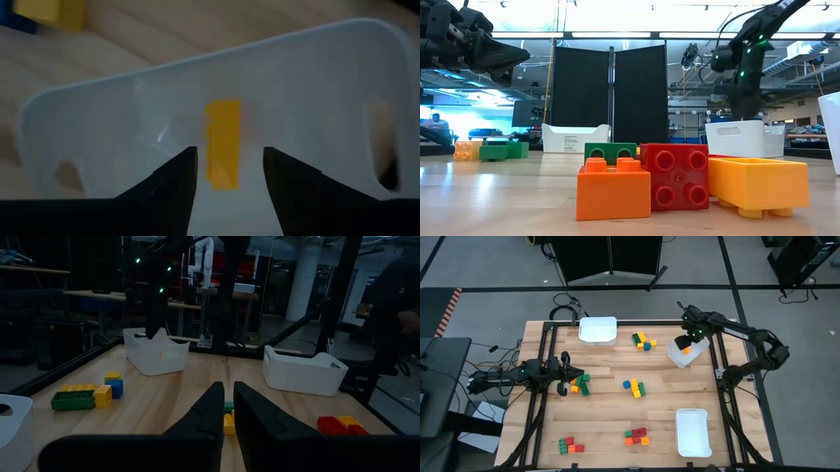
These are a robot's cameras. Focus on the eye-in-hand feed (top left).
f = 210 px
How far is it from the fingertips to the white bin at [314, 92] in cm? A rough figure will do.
11 cm

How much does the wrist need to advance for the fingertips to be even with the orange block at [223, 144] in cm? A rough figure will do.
4 cm

